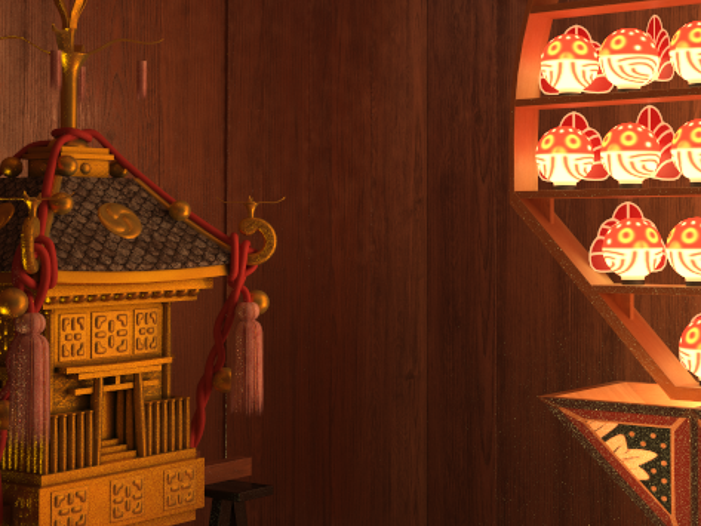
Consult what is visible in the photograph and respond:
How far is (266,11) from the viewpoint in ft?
11.8

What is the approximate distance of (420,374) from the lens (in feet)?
13.5

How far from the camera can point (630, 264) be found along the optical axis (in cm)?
291

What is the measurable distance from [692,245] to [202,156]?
4.34 feet

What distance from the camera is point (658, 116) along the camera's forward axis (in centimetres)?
297

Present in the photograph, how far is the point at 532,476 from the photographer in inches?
152

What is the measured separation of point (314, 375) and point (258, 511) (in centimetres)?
40

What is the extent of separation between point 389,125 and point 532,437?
1.03 m

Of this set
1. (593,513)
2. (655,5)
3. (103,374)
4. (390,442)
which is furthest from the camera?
(390,442)

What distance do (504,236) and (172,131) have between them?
106 cm

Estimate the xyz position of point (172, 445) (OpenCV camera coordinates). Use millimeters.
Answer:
(-350, 366, 2790)

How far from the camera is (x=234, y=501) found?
2.86 m

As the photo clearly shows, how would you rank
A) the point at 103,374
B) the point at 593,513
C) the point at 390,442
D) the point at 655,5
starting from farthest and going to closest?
the point at 390,442
the point at 593,513
the point at 655,5
the point at 103,374

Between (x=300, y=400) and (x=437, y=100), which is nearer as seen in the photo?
(x=300, y=400)

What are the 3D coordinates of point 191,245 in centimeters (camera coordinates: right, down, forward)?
(-31, -4, 276)

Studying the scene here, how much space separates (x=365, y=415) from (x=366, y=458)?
0.13 m

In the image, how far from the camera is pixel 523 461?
388 centimetres

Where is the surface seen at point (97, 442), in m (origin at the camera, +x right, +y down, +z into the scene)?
(-0.47, 0.34, 2.66)

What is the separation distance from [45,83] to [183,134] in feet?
1.31

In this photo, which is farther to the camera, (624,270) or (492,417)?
(492,417)

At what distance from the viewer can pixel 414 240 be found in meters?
4.07

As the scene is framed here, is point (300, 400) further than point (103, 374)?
Yes

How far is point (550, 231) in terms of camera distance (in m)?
3.06
